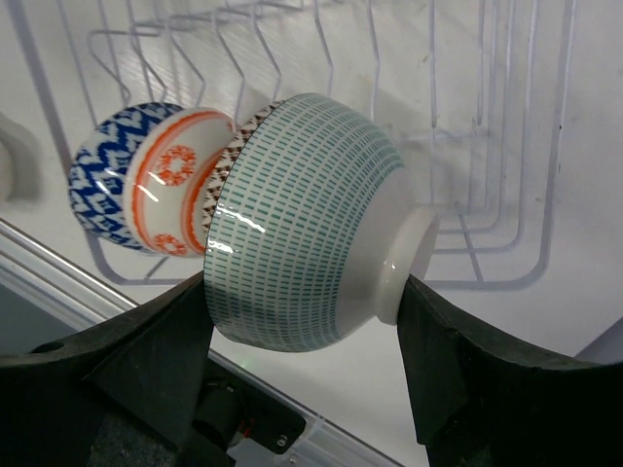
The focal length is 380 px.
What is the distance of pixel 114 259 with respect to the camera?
42.6cm

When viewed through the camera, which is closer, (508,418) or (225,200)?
(508,418)

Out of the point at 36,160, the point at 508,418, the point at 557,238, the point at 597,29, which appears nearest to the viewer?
the point at 508,418

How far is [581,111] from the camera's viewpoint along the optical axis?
0.917 feet

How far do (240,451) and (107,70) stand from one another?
46.7 centimetres

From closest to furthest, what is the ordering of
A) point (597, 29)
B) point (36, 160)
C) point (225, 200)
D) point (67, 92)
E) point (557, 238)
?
point (225, 200), point (597, 29), point (557, 238), point (67, 92), point (36, 160)

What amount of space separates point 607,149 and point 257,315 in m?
0.299

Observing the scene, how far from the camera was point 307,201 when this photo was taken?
11.9 centimetres

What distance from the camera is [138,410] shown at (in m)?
0.086

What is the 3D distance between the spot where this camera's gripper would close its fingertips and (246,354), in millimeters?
322

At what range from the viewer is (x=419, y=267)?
141mm

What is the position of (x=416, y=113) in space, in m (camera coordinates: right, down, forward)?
(0.077, -0.094, 0.305)

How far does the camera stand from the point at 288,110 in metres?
0.130

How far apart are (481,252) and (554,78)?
146mm

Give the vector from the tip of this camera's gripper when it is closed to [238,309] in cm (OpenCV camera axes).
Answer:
(-2.1, 0.8, -2.3)

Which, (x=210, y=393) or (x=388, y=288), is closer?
(x=388, y=288)

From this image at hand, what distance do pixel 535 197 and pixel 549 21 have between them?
0.417 ft

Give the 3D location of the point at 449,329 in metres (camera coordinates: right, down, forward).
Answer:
(0.030, 0.023, 0.089)

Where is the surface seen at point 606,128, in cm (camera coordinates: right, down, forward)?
(21.3, -7.6, 28.0)

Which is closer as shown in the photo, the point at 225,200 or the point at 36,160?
the point at 225,200

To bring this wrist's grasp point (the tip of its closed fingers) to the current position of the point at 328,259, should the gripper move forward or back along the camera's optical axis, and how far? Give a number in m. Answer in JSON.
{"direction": "back", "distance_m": 0.028}

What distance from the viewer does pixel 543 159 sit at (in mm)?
296

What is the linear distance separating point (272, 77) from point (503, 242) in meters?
0.241

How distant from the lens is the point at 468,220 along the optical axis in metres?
0.326

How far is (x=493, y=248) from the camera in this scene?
1.083 ft

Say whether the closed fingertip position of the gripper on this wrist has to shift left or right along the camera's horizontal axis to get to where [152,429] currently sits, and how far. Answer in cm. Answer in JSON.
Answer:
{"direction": "left", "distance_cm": 3.6}

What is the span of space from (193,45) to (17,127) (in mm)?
223
